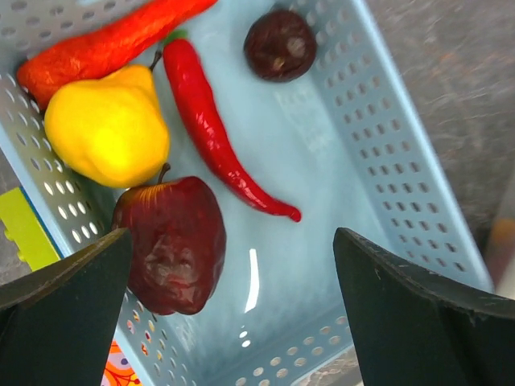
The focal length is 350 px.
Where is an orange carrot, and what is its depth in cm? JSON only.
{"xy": [108, 44], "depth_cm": 22.3}
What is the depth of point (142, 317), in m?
0.22
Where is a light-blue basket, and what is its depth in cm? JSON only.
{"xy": [389, 153], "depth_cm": 23.7}
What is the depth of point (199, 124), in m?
0.24
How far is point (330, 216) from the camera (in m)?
0.28
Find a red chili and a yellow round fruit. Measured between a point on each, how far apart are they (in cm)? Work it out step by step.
Red chili: at (220, 141), depth ~ 24.1 cm
Yellow round fruit: at (107, 128), depth ~ 18.9 cm
Gap in the image plane ~ 6.0 cm
Depth gap = 24.1 - 18.9 = 5.2 cm
Total distance = sqrt(gap in the image plane**2 + depth gap**2) = sqrt(6.0**2 + 5.2**2) = 7.9 cm
